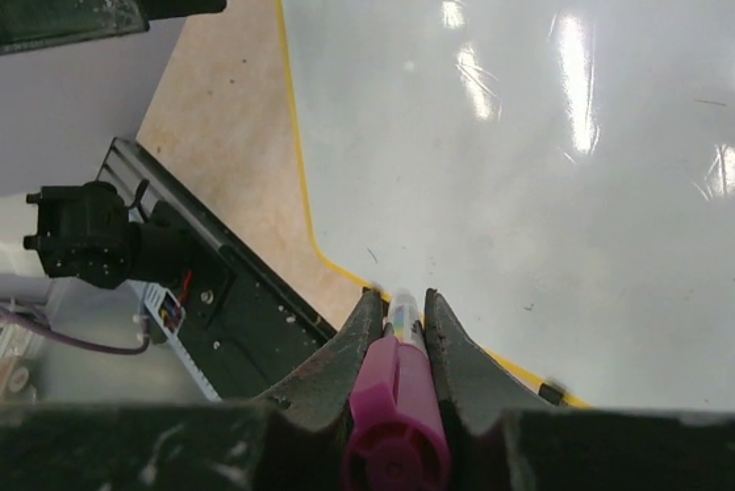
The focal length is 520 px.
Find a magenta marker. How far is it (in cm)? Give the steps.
Pixel: (396, 461)
Opposite edges: (351, 409), (441, 420)
Size in pixels = √((441 − 351)² + (420 − 409)²) = 91 px
True size ≈ 1.2 cm
Distance from the camera = focal length × true size ÷ size in pixels = 520 × 1.2 ÷ 91 = 6.9 cm
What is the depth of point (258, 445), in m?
0.034
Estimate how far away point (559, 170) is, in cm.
34.5
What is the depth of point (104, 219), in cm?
47.9
